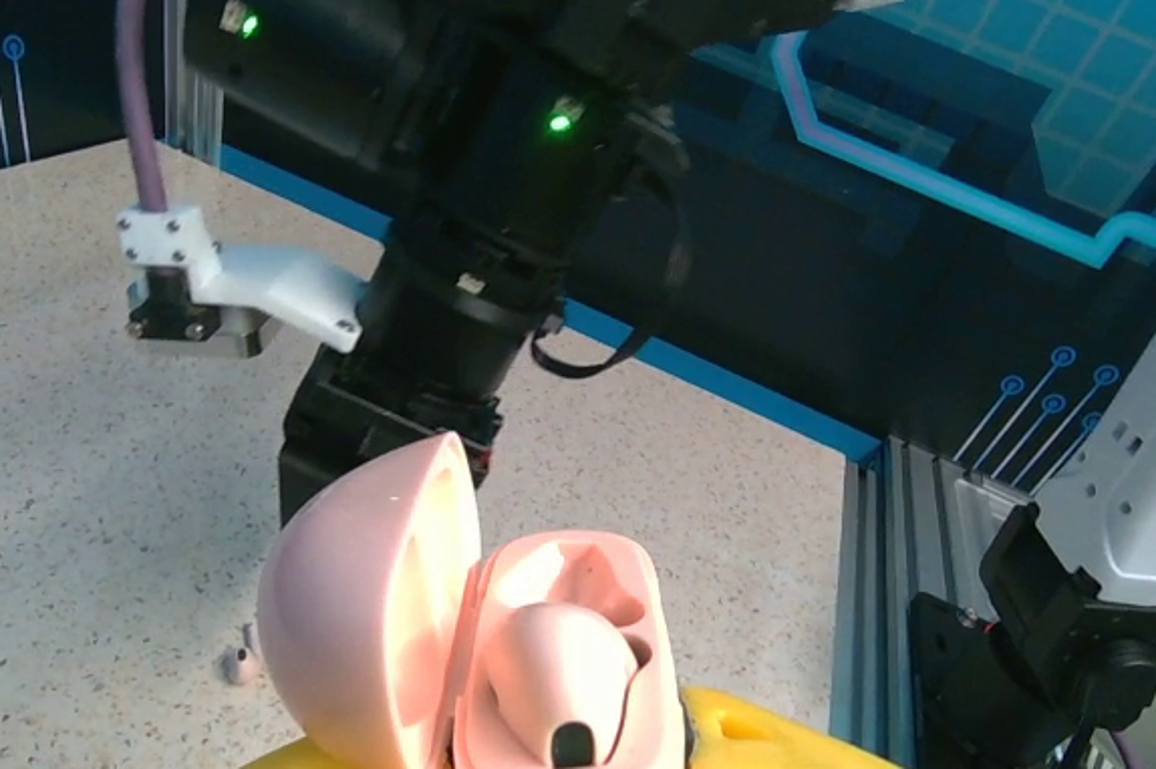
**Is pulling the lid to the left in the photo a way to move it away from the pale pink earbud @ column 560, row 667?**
yes

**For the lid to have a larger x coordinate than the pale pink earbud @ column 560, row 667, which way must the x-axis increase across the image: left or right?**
left

